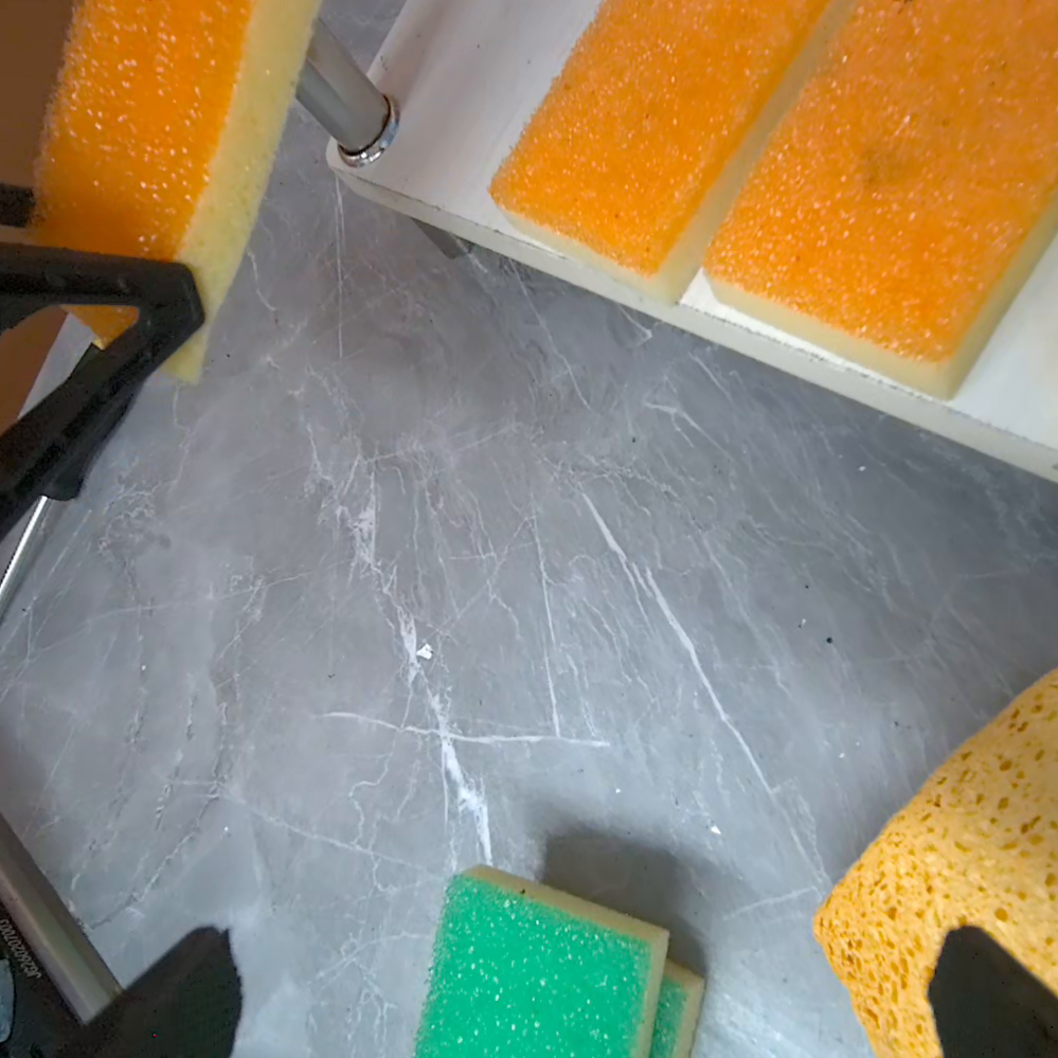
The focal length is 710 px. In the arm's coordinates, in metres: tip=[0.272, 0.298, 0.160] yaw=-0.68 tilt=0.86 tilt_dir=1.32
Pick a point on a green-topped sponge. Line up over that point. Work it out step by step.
Green-topped sponge: pixel (543, 989)
Where the gripper would land: (792, 858)
Error right in the image ~ -0.065 m
Error up in the image ~ -0.032 m
Image right, in the arm's axes = (cos(yaw), sin(yaw)) = (cos(-0.68), sin(-0.68)) = (0.778, -0.629)
Image up, in the arm's axes = (-sin(yaw), cos(yaw)) = (0.629, 0.778)
Move = error right * image right + error up * image up = -0.065 * (0.778, -0.629) + (-0.032) * (0.629, 0.778) = (-0.071, 0.016) m
New position = tip + move = (0.272, 0.298) + (-0.071, 0.016) = (0.201, 0.314) m
Distance to move = sqrt((-0.071)**2 + 0.016**2) = 0.073 m
Lined up already (within 0.02 m)? 0.073 >= 0.02, so no
